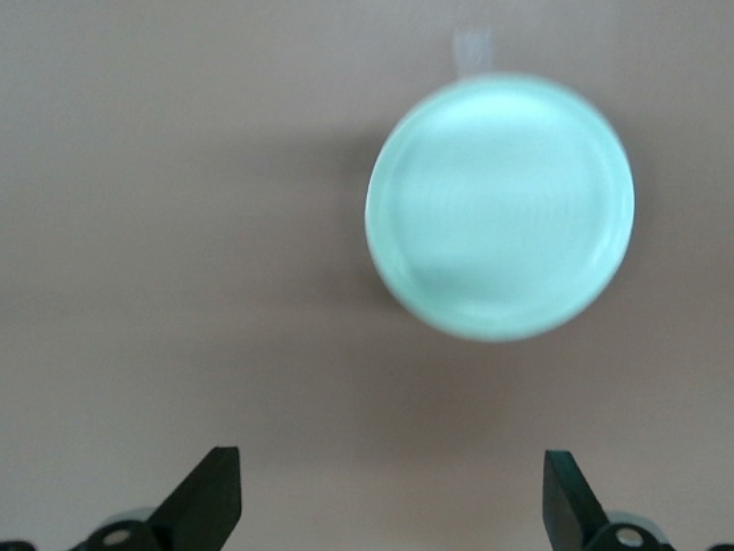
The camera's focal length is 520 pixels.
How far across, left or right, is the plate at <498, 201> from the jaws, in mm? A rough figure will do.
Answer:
62 right
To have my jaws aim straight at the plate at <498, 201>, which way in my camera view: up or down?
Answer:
up
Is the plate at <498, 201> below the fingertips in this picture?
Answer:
no
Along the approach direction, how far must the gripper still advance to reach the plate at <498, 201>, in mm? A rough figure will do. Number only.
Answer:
209
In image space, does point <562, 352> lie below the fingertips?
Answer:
no
